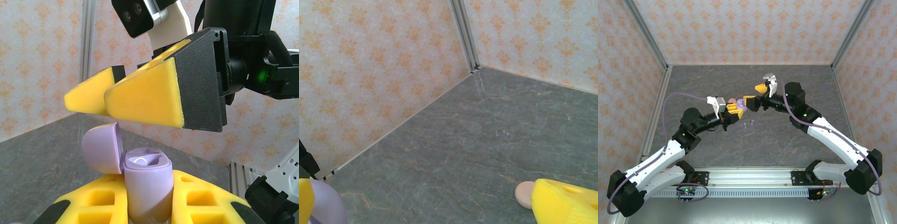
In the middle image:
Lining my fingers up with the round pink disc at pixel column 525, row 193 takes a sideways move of 7.2 in right.
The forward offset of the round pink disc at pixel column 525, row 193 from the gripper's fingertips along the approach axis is 8.3 in.
